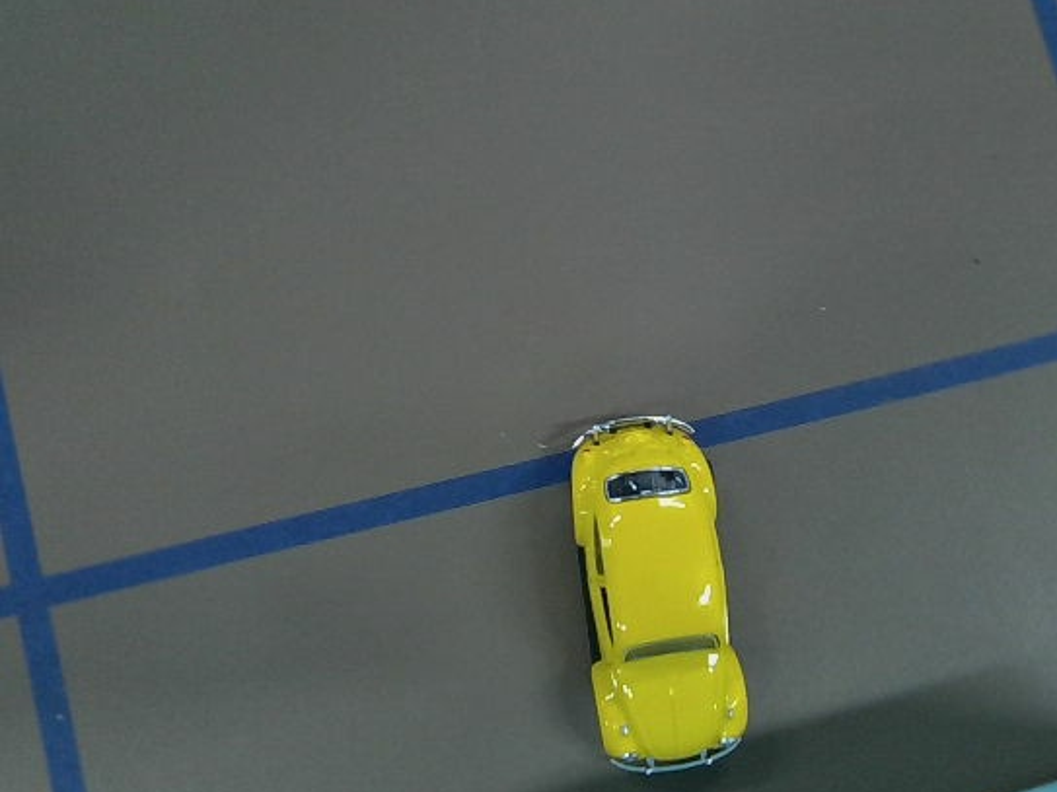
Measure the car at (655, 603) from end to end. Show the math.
True size ≈ 11.0 cm
Edges: (627, 417), (681, 767)
Size in pixels = √((681 − 627)² + (767 − 417)²) = 354 px
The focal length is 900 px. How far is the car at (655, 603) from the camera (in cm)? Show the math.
Distance = focal length × true size / size in pixels = 900 × 11.0 / 354 = 28.0 cm
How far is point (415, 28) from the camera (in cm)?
30.1
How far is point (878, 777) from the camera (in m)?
0.299
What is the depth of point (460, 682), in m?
0.291
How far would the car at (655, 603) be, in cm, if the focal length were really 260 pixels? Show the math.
Distance = focal length × true size / size in pixels = 260 × 11.0 / 354 = 8.1 cm
